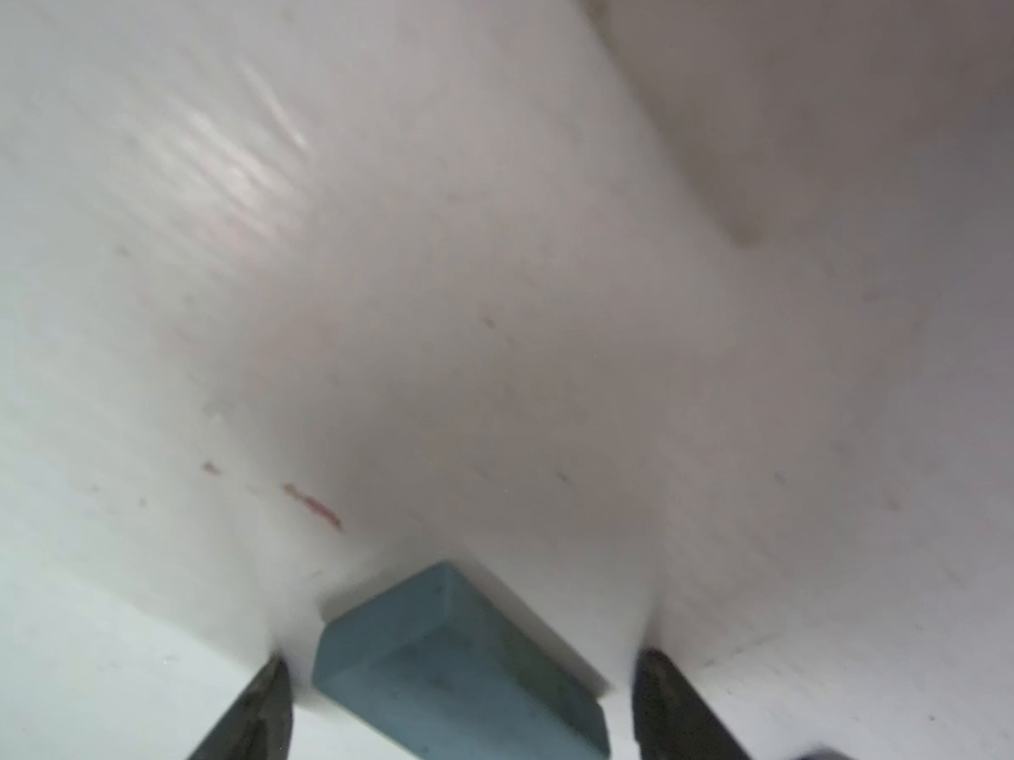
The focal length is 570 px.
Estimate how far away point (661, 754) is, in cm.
8.3
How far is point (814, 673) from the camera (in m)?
0.095
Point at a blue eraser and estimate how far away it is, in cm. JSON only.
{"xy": [427, 665], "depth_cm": 7.8}
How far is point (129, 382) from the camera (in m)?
0.065
